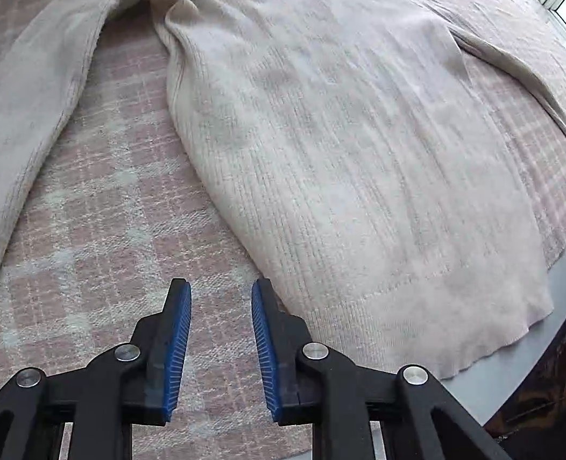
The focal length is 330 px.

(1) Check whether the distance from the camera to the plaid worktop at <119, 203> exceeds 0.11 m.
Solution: yes
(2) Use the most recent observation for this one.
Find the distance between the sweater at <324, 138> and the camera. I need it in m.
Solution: roughly 0.225 m
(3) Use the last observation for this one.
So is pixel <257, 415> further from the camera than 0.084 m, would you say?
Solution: yes
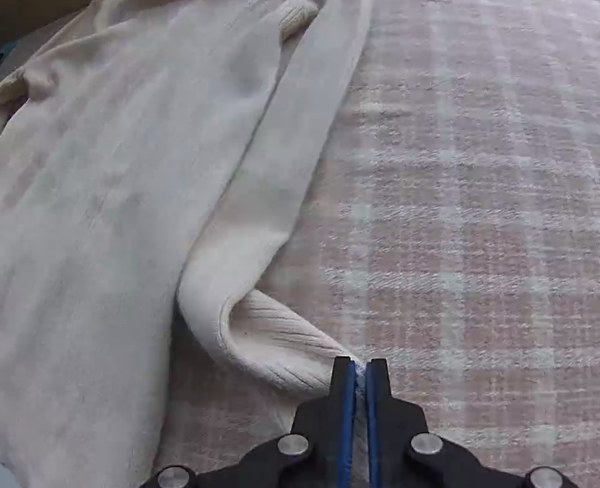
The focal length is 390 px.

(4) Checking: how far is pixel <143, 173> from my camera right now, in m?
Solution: roughly 0.212 m
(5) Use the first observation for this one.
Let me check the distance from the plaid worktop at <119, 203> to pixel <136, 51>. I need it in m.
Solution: roughly 0.136 m
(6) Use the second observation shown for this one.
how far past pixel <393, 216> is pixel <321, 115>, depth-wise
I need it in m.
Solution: roughly 0.030 m
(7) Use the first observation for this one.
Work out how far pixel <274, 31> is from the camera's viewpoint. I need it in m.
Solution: roughly 0.250 m
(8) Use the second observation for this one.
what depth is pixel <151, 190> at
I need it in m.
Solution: roughly 0.203 m
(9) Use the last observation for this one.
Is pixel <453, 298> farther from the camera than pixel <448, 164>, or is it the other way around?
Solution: pixel <448, 164>
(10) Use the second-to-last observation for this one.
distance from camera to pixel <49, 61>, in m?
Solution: roughly 0.193 m
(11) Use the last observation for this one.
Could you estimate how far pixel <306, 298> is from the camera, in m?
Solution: roughly 0.169 m
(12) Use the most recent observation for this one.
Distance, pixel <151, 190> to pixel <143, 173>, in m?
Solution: roughly 0.018 m
